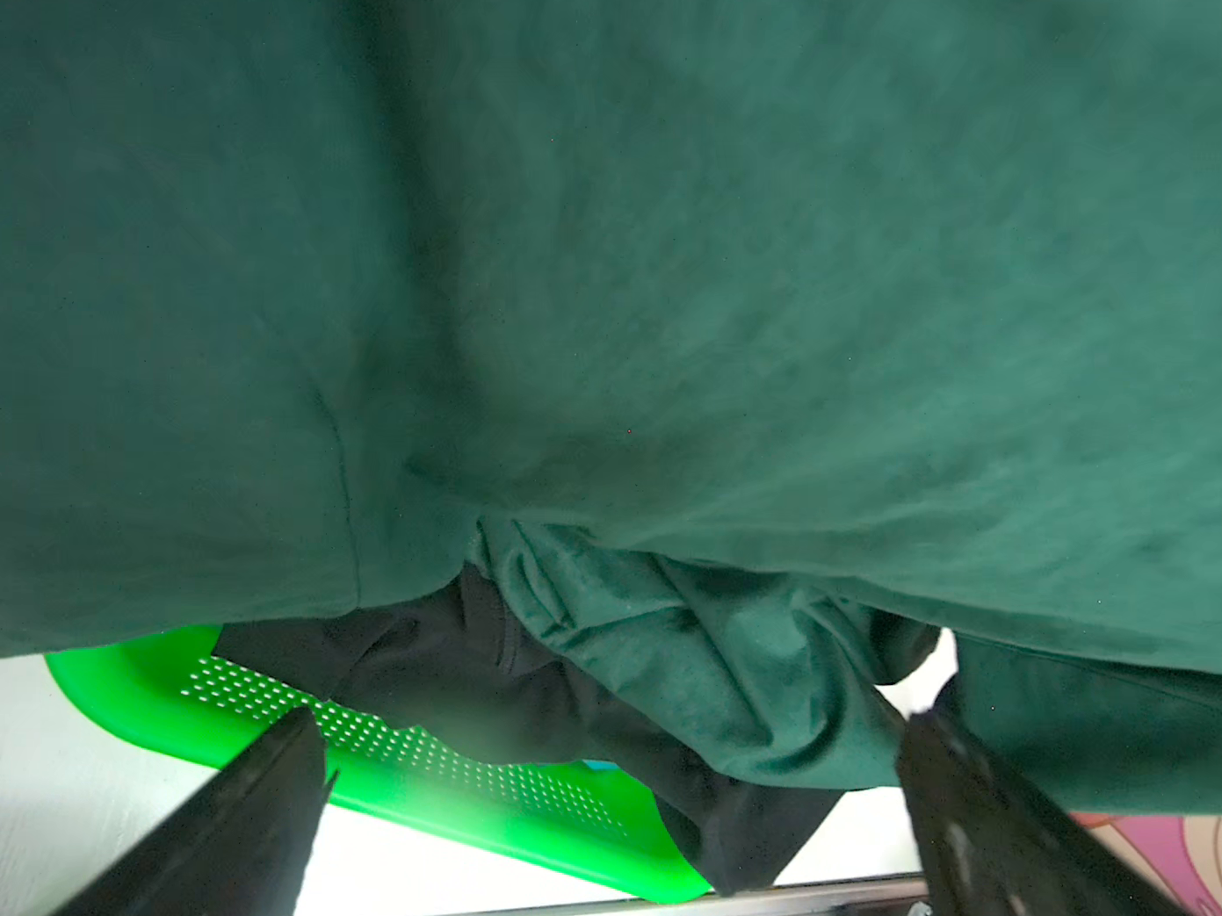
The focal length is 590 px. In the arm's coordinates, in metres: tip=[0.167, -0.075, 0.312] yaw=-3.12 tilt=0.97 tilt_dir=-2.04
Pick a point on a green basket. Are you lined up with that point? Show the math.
Green basket: at (564, 817)
Where the gripper would land if it went straight down: (337, 676)
Offset right in the image ≈ 0.117 m
Offset up in the image ≈ -0.066 m
Image right, in the arm's axes = (cos(yaw), sin(yaw)) = (cos(-3.12), sin(-3.12)) = (-1.000, -0.022)
Image up, in the arm's axes = (-sin(yaw), cos(yaw)) = (0.022, -1.000)
Move = offset right · image right + offset up · image up = 0.117 · (-1.000, -0.022) + (-0.066) · (0.022, -1.000) = (-0.118, 0.063) m
Target = tip + move = (0.167, -0.075) + (-0.118, 0.063) = (0.049, -0.012) m
Distance to move = √((-0.118)² + 0.063²) = 0.134 m
Lined up (within 0.02 m)? 0.134 ≥ 0.02, so no
